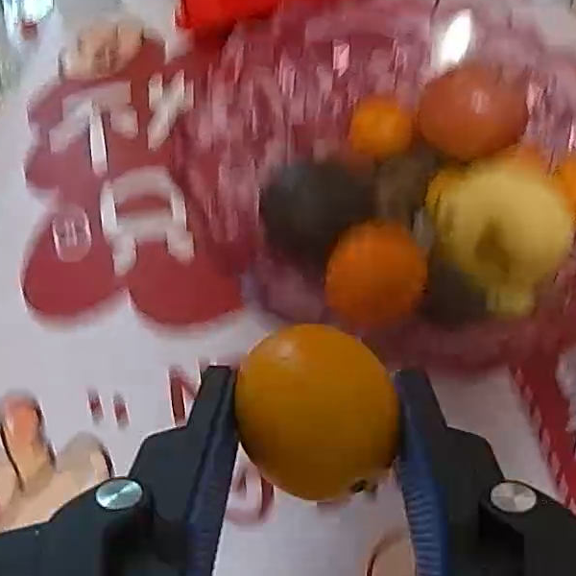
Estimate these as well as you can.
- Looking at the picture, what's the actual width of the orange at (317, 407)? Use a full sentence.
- A gripper closing on the orange at (317, 407) needs an opening of about 1.2 inches.
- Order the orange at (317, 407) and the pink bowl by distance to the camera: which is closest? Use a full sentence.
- Between the orange at (317, 407) and the pink bowl, the lens is nearest to the orange.
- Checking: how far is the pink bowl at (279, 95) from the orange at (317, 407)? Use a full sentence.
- Measured in 3D, the distance from the pink bowl at (279, 95) to the orange at (317, 407) is 11.4 inches.
